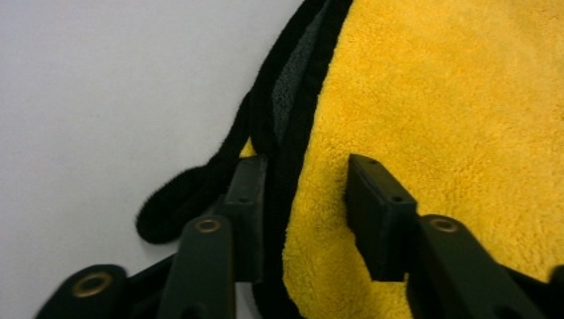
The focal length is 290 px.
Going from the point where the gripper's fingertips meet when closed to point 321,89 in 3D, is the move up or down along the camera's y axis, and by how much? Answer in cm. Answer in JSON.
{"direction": "up", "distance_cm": 3.4}

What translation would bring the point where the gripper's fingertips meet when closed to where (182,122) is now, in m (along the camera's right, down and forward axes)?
(-0.050, -0.024, 0.007)

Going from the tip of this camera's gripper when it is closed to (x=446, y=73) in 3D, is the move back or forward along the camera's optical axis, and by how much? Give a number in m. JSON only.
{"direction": "forward", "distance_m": 0.021}

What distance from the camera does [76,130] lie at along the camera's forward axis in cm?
11.1

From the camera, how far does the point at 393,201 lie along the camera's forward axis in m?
0.07

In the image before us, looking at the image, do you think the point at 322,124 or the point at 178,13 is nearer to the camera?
the point at 322,124

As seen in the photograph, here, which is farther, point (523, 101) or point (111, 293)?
point (523, 101)

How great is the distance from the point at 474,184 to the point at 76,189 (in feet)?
0.46

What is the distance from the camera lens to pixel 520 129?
0.13 meters

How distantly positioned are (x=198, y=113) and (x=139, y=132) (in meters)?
0.03

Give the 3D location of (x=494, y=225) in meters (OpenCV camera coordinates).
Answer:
(0.073, 0.022, 0.097)

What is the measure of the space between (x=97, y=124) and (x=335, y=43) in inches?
3.98

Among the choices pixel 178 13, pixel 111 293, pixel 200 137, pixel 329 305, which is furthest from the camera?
pixel 178 13

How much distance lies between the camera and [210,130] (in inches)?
4.73

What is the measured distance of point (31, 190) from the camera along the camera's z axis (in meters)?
0.10

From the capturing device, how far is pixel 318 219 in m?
0.09

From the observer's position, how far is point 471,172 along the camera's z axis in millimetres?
101

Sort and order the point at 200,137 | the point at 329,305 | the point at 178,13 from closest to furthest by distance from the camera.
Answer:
the point at 329,305 < the point at 200,137 < the point at 178,13

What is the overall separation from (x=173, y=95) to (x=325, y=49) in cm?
6.7

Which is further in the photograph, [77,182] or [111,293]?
[77,182]

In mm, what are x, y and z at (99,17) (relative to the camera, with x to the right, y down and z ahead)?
(-86, -67, 135)

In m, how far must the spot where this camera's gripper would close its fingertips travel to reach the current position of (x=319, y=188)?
0.02

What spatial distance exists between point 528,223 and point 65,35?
7.99 inches

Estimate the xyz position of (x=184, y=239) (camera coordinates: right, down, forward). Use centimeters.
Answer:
(-2.1, 1.7, 6.2)

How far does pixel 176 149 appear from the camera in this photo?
11.4cm

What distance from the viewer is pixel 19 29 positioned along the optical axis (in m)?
0.13
